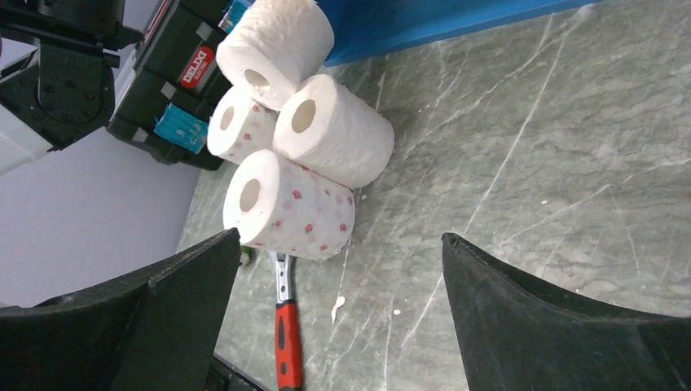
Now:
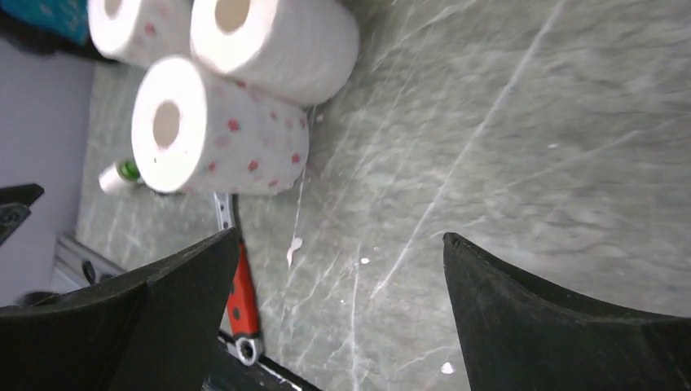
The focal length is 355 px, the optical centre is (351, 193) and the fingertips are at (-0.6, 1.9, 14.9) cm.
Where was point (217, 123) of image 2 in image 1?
[285, 191]
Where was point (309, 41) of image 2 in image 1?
[355, 136]
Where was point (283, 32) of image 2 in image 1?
[336, 129]
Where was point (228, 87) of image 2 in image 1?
[296, 168]
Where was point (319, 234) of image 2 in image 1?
[359, 291]
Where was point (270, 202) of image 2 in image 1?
[321, 267]
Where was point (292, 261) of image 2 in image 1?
[335, 318]
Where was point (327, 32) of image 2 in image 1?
[369, 130]
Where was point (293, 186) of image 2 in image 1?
[340, 252]
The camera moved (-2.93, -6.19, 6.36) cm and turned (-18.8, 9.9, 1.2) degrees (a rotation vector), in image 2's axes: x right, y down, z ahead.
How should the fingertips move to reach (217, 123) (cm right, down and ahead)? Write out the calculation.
Match in image 1: (285, 191)
Lens distortion: small
Corrected for the turn = (285, 191) rotated by (18.8, -9.9, -1.2) degrees = (211, 69)
Parallax in y = 69 - 123 = -54 px
Pixels from centre = 69 - 193 = -124 px
Depth = (focal length · move down - pixels from centre · move ahead) / parallax = (355 · (-6.19) - (-124) · 6.36) / (-54) = (-2197.45 - (-788.64)) / (-54) = -1408.81 / (-54) = 26.1 cm
Right of the camera ≈ -10.0 cm
Down from the camera ≈ -5.2 cm
Offset = (right, down, depth) - fingertips = (-10.0, -5.2, 26.1) - (-0.6, 1.9, 14.9) = (-9.4, -7.1, 11.2) cm
Is that point where the fingertips would close? no
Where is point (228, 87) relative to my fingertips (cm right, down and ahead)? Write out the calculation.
Match in image 1: (296, 168)
Lens distortion: small
Corrected for the turn = (296, 168) rotated by (18.8, -9.9, -1.2) degrees = (221, 41)
Parallax in y = 41 - 87 = -46 px
Pixels from centre = 41 - 193 = -152 px
Depth = (focal length · move down - pixels from centre · move ahead) / parallax = (355 · (-6.19) - (-152) · 6.36) / (-46) = (-2197.45 - (-966.72)) / (-46) = -1230.73 / (-46) = 26.8 cm
Right of the camera ≈ -9.4 cm
Down from the camera ≈ -8.1 cm
Offset = (right, down, depth) - fingertips = (-9.4, -8.1, 26.8) - (-0.6, 1.9, 14.9) = (-8.8, -10.0, 11.9) cm
Is that point where the fingertips would close? no
